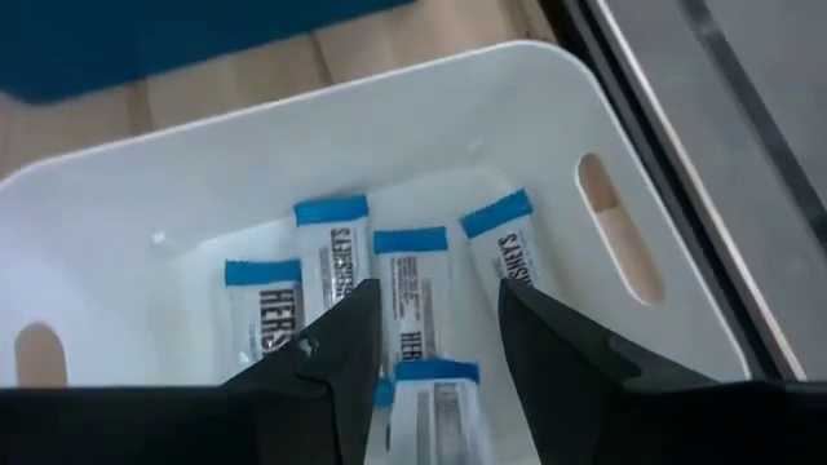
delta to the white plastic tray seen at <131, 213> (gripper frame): 12 cm to the left, then 1 cm up, then 5 cm forward.
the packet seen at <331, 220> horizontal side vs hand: Left.
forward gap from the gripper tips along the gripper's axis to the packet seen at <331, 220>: 9 cm.
